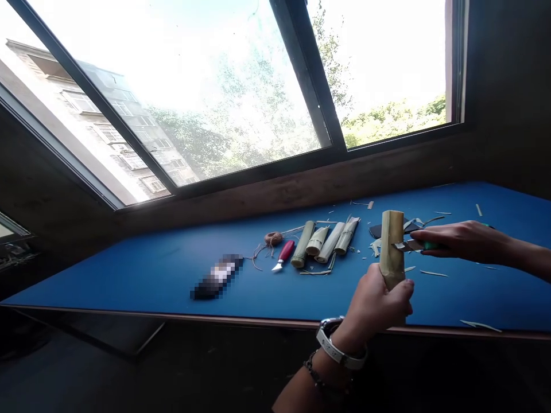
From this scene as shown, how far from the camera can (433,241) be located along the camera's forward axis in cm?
23.1

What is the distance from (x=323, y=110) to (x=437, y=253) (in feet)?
2.30

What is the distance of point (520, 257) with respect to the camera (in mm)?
187

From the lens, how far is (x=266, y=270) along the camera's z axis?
0.49 meters

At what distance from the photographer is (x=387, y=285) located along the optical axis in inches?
8.57

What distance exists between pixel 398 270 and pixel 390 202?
0.51 metres

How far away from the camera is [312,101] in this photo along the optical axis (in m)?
0.65

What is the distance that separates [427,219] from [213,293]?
631 millimetres

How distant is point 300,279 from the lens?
1.341ft

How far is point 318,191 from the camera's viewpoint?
83.6 cm

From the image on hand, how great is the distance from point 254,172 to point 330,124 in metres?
0.42

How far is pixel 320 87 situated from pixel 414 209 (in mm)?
636

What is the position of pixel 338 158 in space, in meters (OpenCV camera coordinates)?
(0.267, -0.264, 0.723)

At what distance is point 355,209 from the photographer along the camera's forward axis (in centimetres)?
66.7

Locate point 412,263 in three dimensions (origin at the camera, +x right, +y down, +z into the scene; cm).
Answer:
(28.6, 15.7, 34.3)

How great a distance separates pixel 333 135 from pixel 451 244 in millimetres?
644

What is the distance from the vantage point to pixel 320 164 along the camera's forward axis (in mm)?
763

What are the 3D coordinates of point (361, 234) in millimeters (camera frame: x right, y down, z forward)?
(249, 107, 490)
